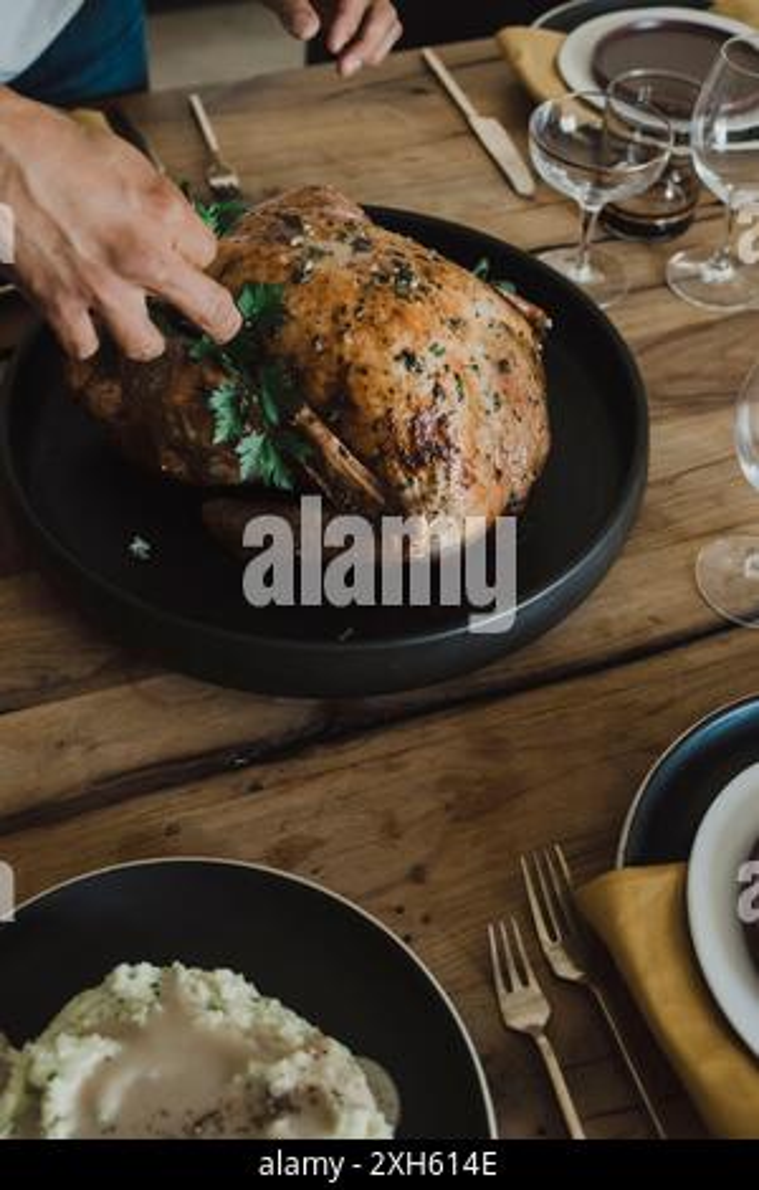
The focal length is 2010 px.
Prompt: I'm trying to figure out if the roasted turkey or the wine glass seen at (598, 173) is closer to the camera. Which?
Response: The roasted turkey.

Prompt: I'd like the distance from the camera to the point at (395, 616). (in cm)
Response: 118.6 centimeters.

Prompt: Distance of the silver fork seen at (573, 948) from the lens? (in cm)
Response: 107.0 centimeters.

